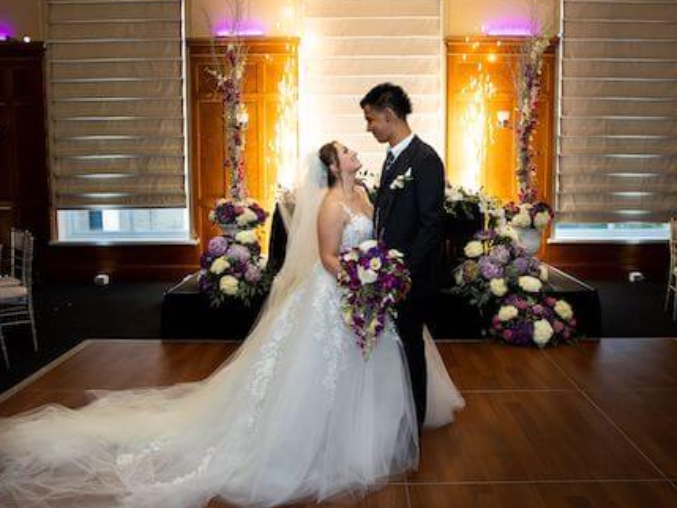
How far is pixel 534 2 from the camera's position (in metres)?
8.97

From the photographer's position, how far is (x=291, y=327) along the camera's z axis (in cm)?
363

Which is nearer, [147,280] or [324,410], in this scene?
[324,410]

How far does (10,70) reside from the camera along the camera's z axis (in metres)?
9.16

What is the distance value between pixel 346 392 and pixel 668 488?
1.51m

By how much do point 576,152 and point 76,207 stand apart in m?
6.32

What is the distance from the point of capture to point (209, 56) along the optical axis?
9.11 meters

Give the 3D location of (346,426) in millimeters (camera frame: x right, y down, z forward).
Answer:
(37, 791, 3397)

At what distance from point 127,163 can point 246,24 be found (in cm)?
228

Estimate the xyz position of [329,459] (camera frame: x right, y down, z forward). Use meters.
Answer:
(-0.04, 0.92, 3.33)

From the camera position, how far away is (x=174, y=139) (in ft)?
30.4

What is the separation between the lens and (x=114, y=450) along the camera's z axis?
3523 mm

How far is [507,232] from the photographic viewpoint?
606 centimetres

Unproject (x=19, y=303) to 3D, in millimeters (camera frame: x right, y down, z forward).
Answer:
(-2540, 396, 5962)

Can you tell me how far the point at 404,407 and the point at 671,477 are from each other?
1.27 meters

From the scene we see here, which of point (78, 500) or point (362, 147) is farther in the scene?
point (362, 147)

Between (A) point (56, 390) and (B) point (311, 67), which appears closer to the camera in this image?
(A) point (56, 390)

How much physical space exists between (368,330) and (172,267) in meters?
6.37

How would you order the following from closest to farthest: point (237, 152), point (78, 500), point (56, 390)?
point (78, 500), point (56, 390), point (237, 152)

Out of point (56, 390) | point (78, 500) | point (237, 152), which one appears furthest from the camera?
point (237, 152)

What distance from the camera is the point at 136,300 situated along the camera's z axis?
8.11 metres

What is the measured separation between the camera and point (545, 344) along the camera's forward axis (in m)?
5.71

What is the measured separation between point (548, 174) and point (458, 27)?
2.13 m
